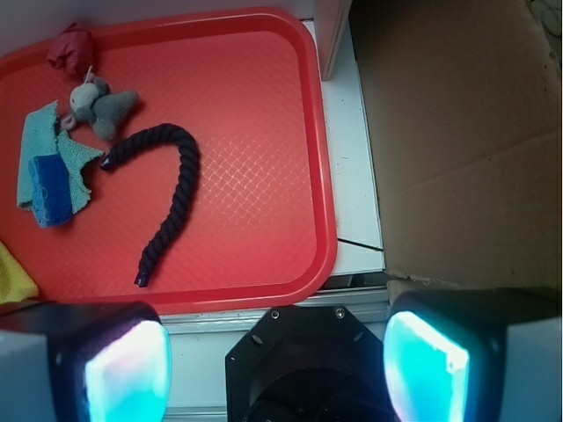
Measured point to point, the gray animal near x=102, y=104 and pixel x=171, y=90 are 7 cm apart.
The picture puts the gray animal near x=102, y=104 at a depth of 27 cm.
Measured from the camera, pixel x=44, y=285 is 29 cm away.
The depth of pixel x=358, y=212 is 29 cm.
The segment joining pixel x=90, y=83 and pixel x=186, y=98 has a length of 9 cm.
